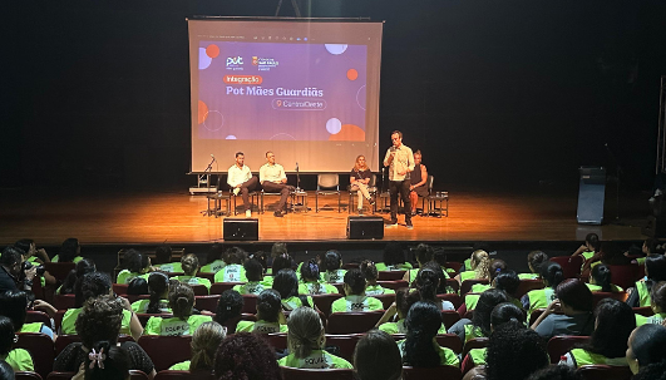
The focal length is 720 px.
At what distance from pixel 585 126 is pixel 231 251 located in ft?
37.9

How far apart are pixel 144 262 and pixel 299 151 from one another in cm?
720

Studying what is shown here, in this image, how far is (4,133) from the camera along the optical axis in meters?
14.5

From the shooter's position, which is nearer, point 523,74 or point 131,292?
point 131,292

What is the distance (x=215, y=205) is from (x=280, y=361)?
9.14m

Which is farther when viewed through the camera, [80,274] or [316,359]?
[80,274]

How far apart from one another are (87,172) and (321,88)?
18.2 ft

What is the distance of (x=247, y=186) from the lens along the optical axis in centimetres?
1159

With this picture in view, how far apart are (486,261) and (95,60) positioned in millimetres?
11084

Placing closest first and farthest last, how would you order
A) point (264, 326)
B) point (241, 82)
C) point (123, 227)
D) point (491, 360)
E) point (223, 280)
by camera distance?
point (491, 360) < point (264, 326) < point (223, 280) < point (123, 227) < point (241, 82)

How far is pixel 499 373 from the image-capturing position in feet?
8.14

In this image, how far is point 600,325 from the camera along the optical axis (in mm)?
3119

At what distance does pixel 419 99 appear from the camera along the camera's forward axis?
15548mm

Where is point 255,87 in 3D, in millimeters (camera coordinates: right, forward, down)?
(-1388, 12810, -1822)

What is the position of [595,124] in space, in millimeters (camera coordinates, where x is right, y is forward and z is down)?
(5697, 16170, -1408)

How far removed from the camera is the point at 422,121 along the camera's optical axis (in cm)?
1565

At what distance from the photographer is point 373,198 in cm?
1194

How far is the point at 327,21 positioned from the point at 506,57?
184 inches

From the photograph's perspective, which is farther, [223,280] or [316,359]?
[223,280]

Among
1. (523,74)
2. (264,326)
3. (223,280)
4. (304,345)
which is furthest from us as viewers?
(523,74)

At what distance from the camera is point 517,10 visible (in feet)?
49.8

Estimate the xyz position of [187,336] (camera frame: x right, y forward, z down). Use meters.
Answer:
(-0.76, 3.69, 0.77)

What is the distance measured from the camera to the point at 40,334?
3731 mm
